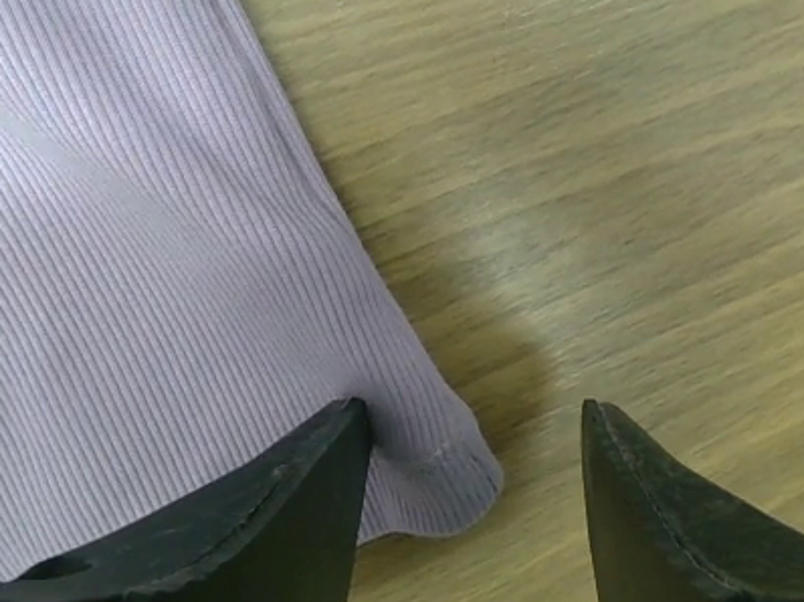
The gap from the gripper tips to the ribbed pink fabric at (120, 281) is around 6.7 centimeters.
